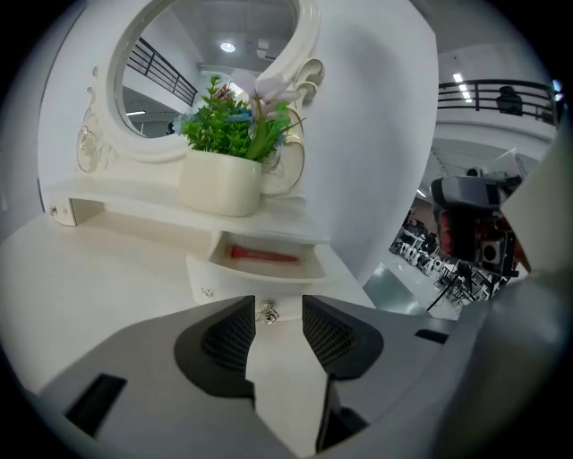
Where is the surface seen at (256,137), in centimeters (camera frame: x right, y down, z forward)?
(-3.7, -11.7, 15.0)

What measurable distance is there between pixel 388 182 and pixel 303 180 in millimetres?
294

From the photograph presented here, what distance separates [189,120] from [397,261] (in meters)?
4.53

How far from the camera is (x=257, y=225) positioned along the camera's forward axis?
0.588ft

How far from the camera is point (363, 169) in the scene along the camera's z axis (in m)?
0.33

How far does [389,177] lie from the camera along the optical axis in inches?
14.02

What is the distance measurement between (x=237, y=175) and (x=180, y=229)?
18.6cm

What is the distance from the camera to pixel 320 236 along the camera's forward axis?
0.670 ft

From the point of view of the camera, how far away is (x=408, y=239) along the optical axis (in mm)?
3673

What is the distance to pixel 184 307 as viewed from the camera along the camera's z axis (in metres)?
0.14

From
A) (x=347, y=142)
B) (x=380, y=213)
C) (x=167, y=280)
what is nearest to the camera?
(x=167, y=280)

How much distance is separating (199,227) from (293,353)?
0.665ft

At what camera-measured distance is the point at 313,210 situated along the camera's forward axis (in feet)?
1.18

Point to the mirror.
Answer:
[179, 64]

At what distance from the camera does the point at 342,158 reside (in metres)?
0.31

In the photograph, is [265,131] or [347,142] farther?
[347,142]

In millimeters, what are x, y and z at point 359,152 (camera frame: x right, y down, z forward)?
(198, -208, 309)

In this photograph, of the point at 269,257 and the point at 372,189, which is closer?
the point at 269,257
